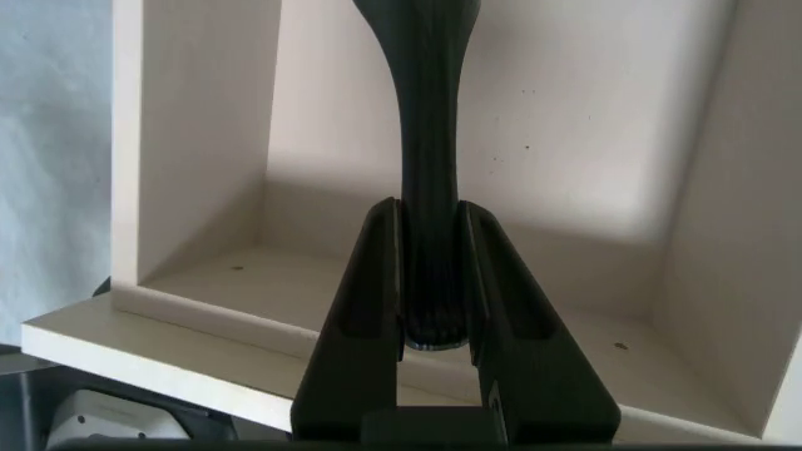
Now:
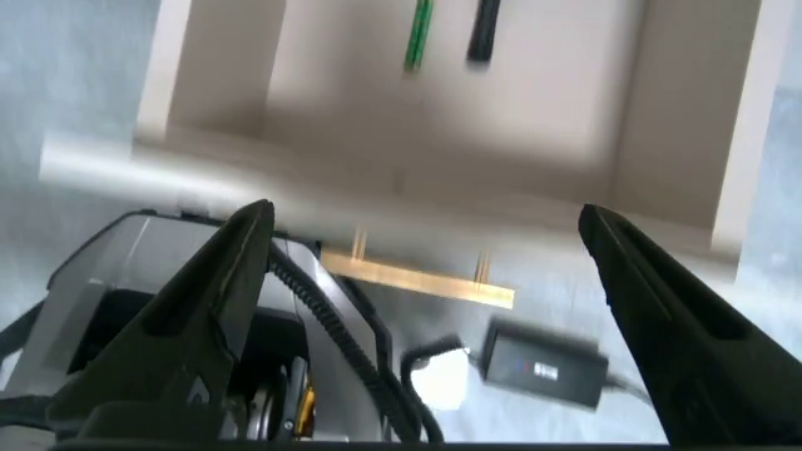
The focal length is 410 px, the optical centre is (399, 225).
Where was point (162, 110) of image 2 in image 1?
[131, 268]
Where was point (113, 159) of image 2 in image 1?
[75, 354]
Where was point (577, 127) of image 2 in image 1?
[624, 189]
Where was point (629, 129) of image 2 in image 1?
[689, 209]
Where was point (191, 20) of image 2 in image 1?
[145, 168]
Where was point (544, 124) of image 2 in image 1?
[582, 187]
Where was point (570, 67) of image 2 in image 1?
[617, 115]
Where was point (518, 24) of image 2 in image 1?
[547, 66]
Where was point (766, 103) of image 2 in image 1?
out of view
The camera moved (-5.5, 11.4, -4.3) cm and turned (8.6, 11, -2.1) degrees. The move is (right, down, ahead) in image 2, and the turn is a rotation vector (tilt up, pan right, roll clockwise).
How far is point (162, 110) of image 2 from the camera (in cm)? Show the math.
In image 1: (131, 268)
Lens distortion: small
Corrected for the turn = (131, 268) rotated by (-8.6, -11, 2.1) degrees = (-13, 331)
Parallax in y = 331 - 110 = 221 px
Pixels from centre = 331 - 225 = 106 px
Depth = (focal length · move down - pixels from centre · move ahead) / parallax = (410 · 11.4 - 106 · (-4.3)) / 221 = (4674 - (-455.8)) / 221 = 5129.8 / 221 = 23.2 cm
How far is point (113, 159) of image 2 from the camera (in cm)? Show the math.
In image 1: (75, 354)
Lens distortion: small
Corrected for the turn = (75, 354) rotated by (-8.6, -11, 2.1) degrees = (-117, 445)
Parallax in y = 445 - 159 = 286 px
Pixels from centre = 445 - 225 = 220 px
Depth = (focal length · move down - pixels from centre · move ahead) / parallax = (410 · 11.4 - 220 · (-4.3)) / 286 = (4674 - (-946)) / 286 = 5620 / 286 = 19.7 cm
